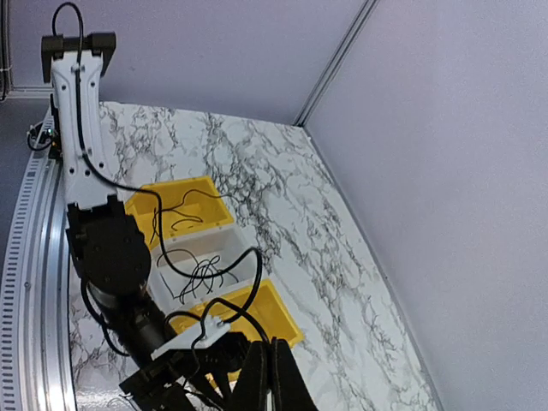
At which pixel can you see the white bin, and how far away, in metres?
(201, 274), 0.524 metres

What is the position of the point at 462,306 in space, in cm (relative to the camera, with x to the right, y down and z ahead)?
(43.6, 22.9, 53.1)

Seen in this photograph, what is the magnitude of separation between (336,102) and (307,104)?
5.75 inches

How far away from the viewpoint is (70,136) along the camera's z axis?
0.259 m

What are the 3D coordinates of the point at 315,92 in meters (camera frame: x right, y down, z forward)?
(0.176, -0.398, 1.008)

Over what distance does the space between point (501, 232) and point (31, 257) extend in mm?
895

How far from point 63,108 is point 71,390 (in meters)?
0.384

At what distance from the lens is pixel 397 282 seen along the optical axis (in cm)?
70.2

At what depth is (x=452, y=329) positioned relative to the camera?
54.4 cm

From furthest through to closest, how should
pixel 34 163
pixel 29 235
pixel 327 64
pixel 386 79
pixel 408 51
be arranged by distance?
1. pixel 327 64
2. pixel 386 79
3. pixel 408 51
4. pixel 34 163
5. pixel 29 235

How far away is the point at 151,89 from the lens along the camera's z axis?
822mm

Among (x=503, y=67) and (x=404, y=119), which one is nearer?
(x=503, y=67)

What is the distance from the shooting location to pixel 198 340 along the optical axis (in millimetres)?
217

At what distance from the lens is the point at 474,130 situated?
1.716ft

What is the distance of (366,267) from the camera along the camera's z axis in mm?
716

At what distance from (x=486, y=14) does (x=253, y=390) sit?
798 mm

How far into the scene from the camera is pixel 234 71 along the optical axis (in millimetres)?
865

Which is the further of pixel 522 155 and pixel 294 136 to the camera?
pixel 294 136
